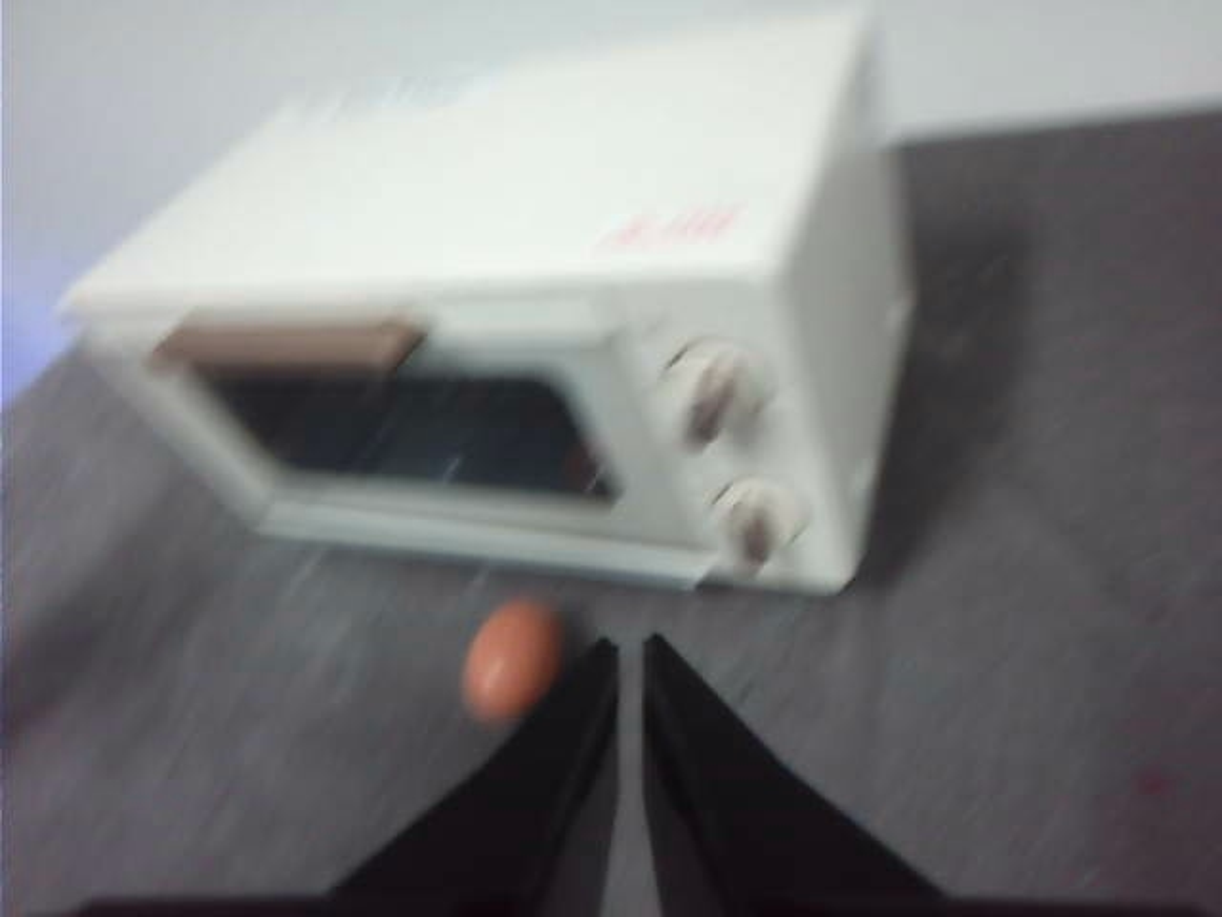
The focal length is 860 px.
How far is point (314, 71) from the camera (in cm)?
77.4
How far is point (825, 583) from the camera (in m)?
0.38
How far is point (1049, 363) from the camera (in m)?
0.47
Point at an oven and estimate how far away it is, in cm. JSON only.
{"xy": [514, 316], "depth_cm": 31.7}
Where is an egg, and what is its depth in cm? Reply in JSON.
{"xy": [510, 661], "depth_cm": 39.5}
